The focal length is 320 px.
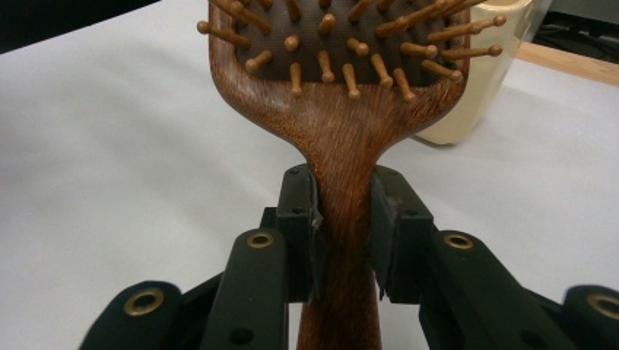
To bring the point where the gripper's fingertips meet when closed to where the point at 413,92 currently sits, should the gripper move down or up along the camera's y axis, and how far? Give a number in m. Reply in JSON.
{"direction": "up", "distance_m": 0.029}

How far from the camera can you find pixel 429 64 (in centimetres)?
8.3

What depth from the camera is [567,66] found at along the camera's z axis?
370 millimetres

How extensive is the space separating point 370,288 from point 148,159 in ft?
0.75

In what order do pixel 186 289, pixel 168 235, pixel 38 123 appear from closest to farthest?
1. pixel 186 289
2. pixel 168 235
3. pixel 38 123

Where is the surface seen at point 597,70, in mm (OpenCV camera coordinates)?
(332, -119, 363)

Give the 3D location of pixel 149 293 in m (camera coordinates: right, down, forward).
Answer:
(-0.030, 0.022, 0.059)

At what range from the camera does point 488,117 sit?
281 mm

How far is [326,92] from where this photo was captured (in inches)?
3.30

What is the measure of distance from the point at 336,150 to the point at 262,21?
38 mm

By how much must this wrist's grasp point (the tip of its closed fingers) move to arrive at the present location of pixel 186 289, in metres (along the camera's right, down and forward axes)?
(-0.080, 0.060, 0.071)

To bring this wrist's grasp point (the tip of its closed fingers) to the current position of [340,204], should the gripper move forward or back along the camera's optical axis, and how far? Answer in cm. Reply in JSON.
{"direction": "back", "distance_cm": 2.7}

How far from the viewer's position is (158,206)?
0.733 ft

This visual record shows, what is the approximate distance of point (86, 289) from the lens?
18.4cm

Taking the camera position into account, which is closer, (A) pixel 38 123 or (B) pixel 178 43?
(A) pixel 38 123

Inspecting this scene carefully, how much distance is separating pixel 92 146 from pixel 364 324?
0.908 ft

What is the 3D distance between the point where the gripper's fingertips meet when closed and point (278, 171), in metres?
0.14

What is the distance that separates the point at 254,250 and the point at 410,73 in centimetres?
6.1

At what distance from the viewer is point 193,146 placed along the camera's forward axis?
26.4 cm

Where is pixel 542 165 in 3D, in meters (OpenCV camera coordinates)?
(0.179, -0.007, 0.242)

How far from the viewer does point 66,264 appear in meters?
0.20

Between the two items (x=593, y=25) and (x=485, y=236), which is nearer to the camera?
(x=485, y=236)

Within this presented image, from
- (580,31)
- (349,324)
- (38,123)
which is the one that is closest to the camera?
(349,324)

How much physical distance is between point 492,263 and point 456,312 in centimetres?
1.4

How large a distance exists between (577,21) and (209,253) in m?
1.85

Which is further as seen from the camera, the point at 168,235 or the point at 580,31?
the point at 580,31

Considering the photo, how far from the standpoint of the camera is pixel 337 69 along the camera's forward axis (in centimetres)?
8.3
